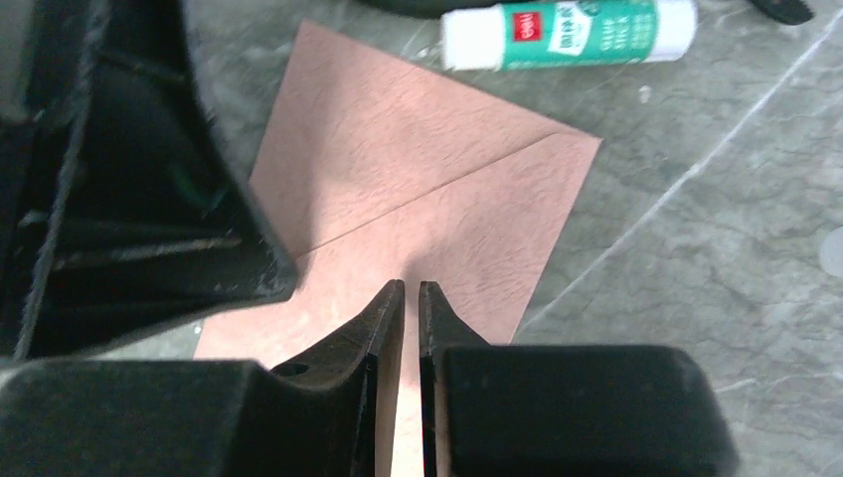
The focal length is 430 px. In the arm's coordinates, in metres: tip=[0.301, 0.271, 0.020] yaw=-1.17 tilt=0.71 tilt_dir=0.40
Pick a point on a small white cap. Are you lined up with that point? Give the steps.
Small white cap: at (472, 27)
Going straight down, the gripper lands at: (413, 282)
Gap right in the picture ≈ 0.019 m
Gap up in the picture ≈ 0.084 m
Picture right, in the arm's axes = (cos(yaw), sin(yaw)) = (cos(-1.17), sin(-1.17)) = (0.390, -0.921)
Picture up, in the arm's axes = (-sin(yaw), cos(yaw)) = (0.921, 0.390)
Move = gap right * picture right + gap up * picture up = 0.019 * (0.390, -0.921) + 0.084 * (0.921, 0.390) = (0.085, 0.015) m
Goal = tip + move = (0.301, 0.271) + (0.085, 0.015) = (0.386, 0.286) m
Distance to move = sqrt(0.085^2 + 0.015^2) = 0.086 m
Lined up (within 0.02 m)? 0.086 >= 0.02, so no
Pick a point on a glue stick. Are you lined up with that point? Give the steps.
Glue stick: at (592, 32)
Going straight down, the gripper lands at: (413, 282)
Gap right in the picture ≈ 0.056 m
Gap up in the picture ≈ 0.083 m
Picture right, in the arm's axes = (cos(yaw), sin(yaw)) = (cos(-1.17), sin(-1.17)) = (0.390, -0.921)
Picture up, in the arm's axes = (-sin(yaw), cos(yaw)) = (0.921, 0.390)
Move = gap right * picture right + gap up * picture up = 0.056 * (0.390, -0.921) + 0.083 * (0.921, 0.390) = (0.098, -0.019) m
Goal = tip + move = (0.301, 0.271) + (0.098, -0.019) = (0.399, 0.252) m
Distance to move = sqrt(0.098^2 + (-0.019)^2) = 0.100 m
Lined up (within 0.02 m)? 0.100 >= 0.02, so no
